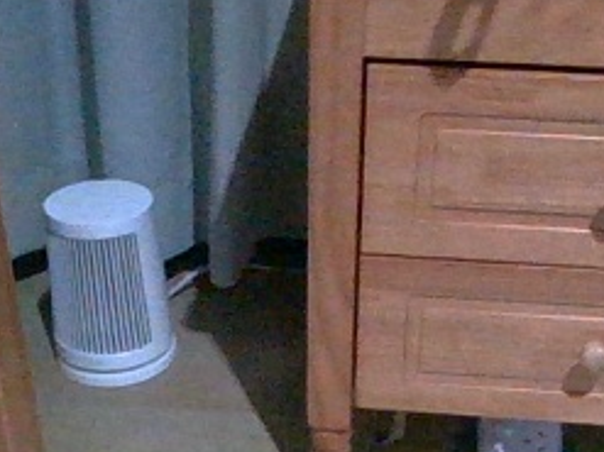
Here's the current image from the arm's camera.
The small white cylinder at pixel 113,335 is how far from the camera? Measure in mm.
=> 945 millimeters.
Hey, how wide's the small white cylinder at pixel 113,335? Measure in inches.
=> 4.1 inches.
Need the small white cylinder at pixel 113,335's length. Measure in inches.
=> 7.8 inches.
